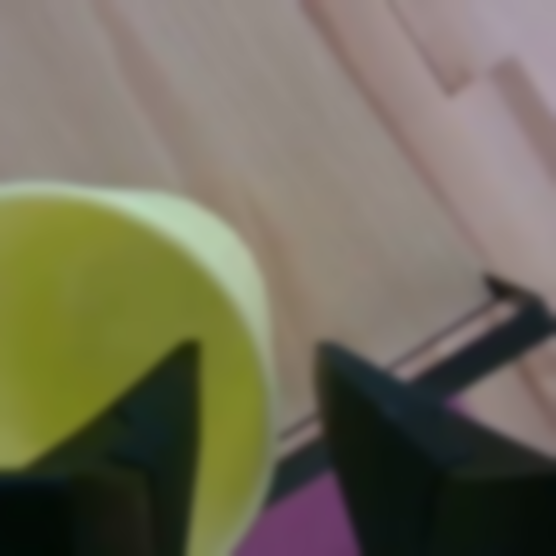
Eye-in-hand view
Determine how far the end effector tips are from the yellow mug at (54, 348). 6.7 centimeters
